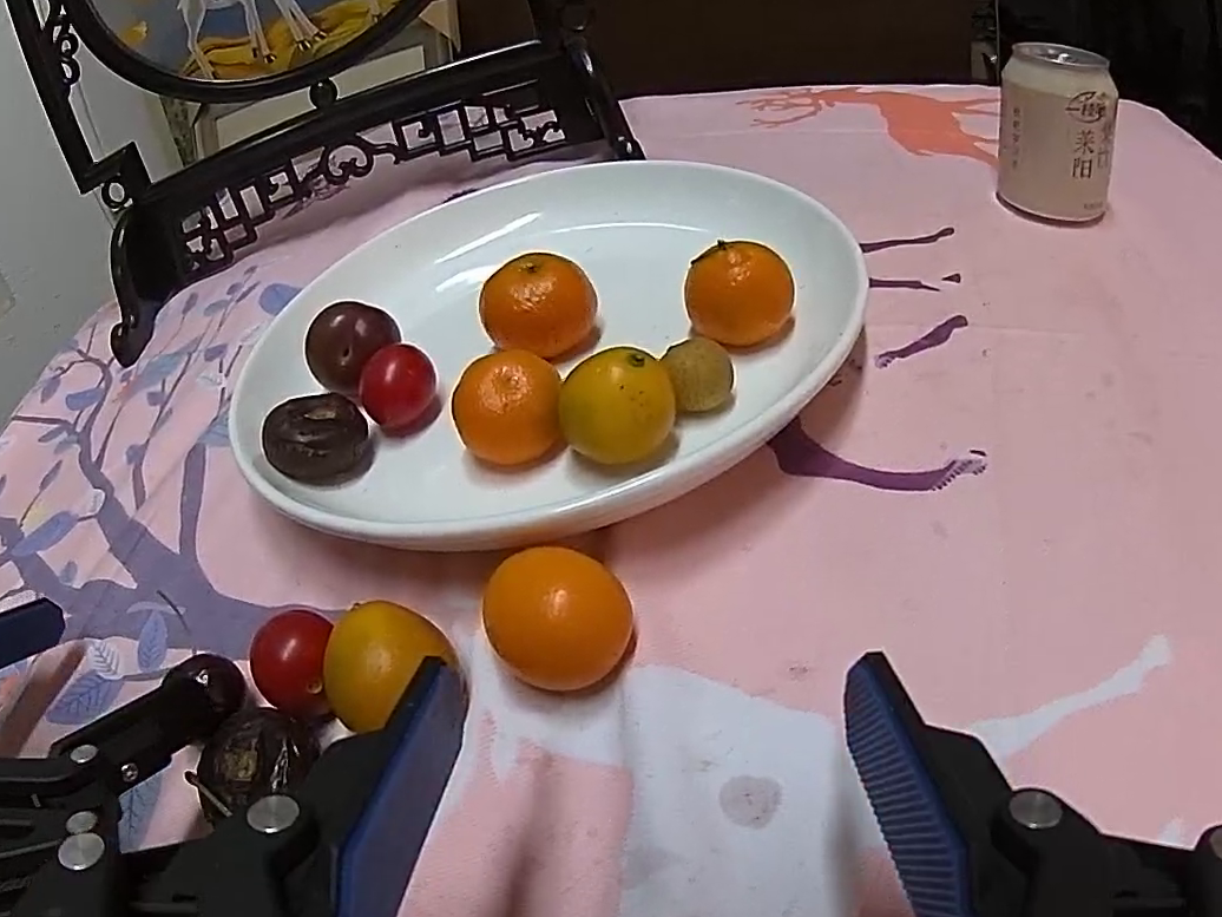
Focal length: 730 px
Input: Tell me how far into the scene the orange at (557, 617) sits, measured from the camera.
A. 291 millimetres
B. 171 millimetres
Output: B. 171 millimetres
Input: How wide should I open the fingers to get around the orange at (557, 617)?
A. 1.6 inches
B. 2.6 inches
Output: A. 1.6 inches
